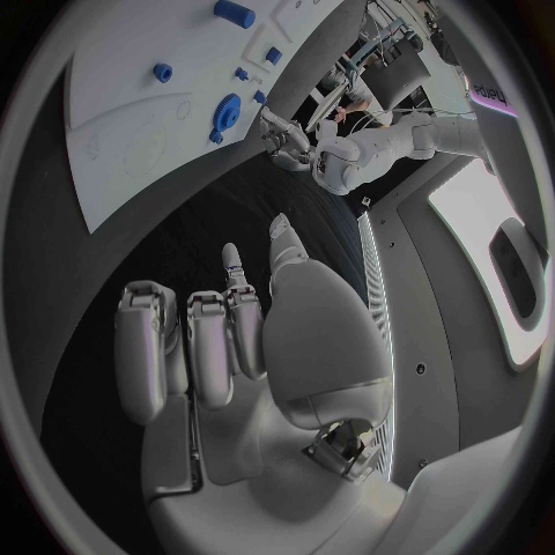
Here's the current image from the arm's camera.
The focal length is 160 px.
Of the surface at (407, 230) and the surface at (377, 227), which sits deeper in the scene?
the surface at (377, 227)
how far is it the surface at (397, 186) to the surface at (393, 224)
0.94 m
For this image, determine the depth of the surface at (398, 324).
1.18 m
From the camera, how far is the surface at (178, 118)?
0.13 m
Taking depth into account, what's the distance between the surface at (398, 324) and the surface at (178, 118)?
1.75 m
Is the surface at (306, 190) or is the surface at (393, 224) the farther one from the camera?
the surface at (393, 224)
